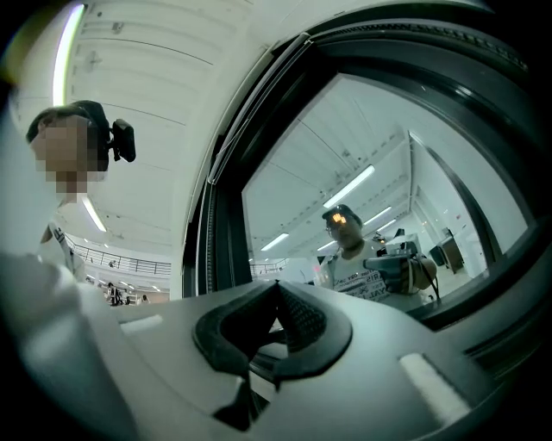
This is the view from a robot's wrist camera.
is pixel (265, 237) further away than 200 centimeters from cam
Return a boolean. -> true
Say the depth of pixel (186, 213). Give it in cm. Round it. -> around 183 centimeters
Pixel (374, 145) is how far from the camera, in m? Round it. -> around 1.77 meters
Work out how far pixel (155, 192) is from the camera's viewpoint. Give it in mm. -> around 1682 millimeters
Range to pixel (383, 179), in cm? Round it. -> around 261 centimeters
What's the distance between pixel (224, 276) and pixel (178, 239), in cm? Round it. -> around 279 centimeters
